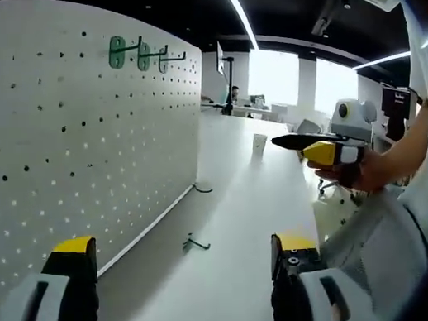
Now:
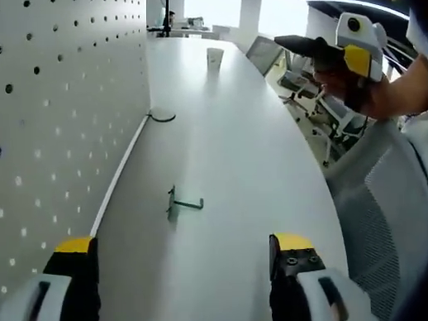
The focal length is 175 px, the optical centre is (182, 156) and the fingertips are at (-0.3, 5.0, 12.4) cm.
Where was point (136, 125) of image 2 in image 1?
[180, 191]
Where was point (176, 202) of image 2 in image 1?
[191, 240]
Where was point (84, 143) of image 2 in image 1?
[132, 195]
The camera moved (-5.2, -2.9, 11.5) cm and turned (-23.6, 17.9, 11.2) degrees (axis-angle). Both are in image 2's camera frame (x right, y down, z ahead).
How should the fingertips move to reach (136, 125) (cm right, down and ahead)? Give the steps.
Match in image 1: (180, 191)
Lens distortion: too large to triangulate
Depth ≈ 29.9 cm
Right of the camera ≈ -8.1 cm
Down from the camera ≈ -5.5 cm
From the fingertips = (right, down, depth) - fingertips = (-8.1, -5.5, 29.9) - (-0.3, 5.0, 12.4) = (-7.8, -10.5, 17.5) cm
Between the fingers? no
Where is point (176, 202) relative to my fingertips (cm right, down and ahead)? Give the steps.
Match in image 1: (191, 240)
Lens distortion: too large to triangulate
Depth ≈ 20.7 cm
Right of the camera = (x - centre x) × depth / focal length = (176 - 182) × 20.7 / 175 = -0.7 cm
Down from the camera = (y - centre y) × depth / focal length = (202 - 156) × 20.7 / 175 = 5.4 cm
From the fingertips = (right, down, depth) - fingertips = (-0.7, 5.4, 20.7) - (-0.3, 5.0, 12.4) = (-0.4, 0.4, 8.3) cm
Between the fingers? no
